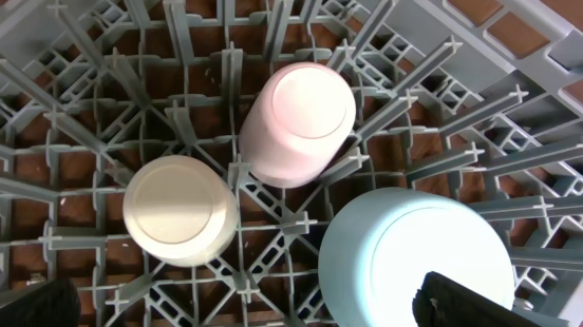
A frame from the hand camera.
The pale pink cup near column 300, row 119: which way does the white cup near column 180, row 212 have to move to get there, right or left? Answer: right
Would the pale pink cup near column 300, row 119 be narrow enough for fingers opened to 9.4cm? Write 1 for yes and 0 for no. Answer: 1
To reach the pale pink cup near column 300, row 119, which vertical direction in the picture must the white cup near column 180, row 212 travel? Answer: up
